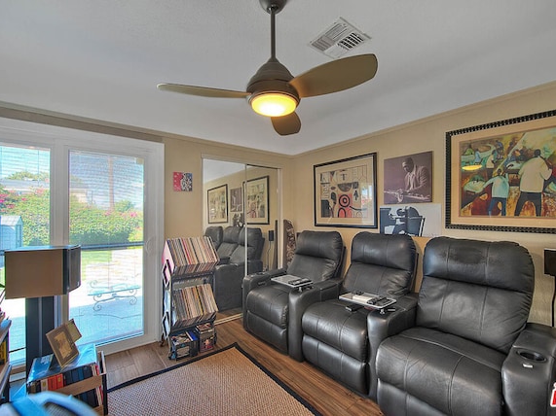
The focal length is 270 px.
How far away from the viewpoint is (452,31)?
1723mm

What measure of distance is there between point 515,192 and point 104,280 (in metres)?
3.80

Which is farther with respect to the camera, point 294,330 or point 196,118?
point 196,118

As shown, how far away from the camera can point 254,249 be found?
3.82 metres

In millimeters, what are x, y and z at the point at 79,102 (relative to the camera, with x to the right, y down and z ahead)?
(-1816, -968, 2543)

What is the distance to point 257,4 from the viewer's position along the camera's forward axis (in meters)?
1.53

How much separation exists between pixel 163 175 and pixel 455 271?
293 centimetres

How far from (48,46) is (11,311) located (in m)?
2.22

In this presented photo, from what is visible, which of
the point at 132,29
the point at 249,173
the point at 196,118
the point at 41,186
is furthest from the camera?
the point at 249,173

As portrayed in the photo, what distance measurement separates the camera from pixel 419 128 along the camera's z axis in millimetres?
2682

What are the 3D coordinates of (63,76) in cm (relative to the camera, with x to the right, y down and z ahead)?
(-175, -108, 227)

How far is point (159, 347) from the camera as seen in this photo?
9.47 ft

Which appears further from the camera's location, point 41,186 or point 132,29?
point 41,186

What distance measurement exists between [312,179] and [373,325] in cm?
237

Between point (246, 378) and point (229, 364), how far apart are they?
28cm

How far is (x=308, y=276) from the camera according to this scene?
3.20 m

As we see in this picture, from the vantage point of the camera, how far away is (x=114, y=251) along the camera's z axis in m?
2.84

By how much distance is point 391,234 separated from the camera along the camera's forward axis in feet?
9.06

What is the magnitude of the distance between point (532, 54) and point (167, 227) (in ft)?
11.6

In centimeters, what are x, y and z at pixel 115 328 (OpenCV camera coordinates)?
(-168, 124, 285)

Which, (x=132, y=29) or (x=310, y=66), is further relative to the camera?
(x=310, y=66)

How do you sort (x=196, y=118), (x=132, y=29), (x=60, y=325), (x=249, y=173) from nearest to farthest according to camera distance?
(x=132, y=29) < (x=60, y=325) < (x=196, y=118) < (x=249, y=173)

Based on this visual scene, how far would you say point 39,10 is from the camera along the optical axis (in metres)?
1.59
